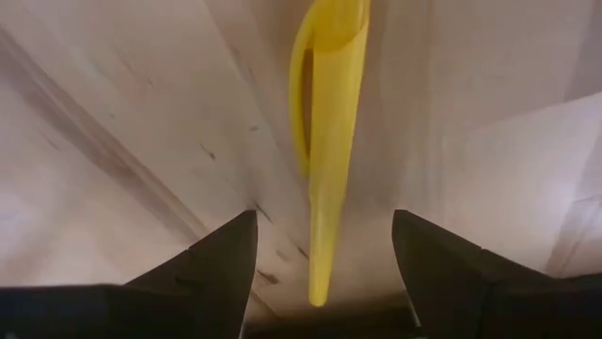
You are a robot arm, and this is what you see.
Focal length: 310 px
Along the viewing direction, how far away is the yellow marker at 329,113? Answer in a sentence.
The z-distance from the camera to the yellow marker at 329,113 is 75 mm.
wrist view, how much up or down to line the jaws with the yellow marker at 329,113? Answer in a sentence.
From the hand camera's perspective, the yellow marker at 329,113 is offset from the gripper centerline by 43 mm up.
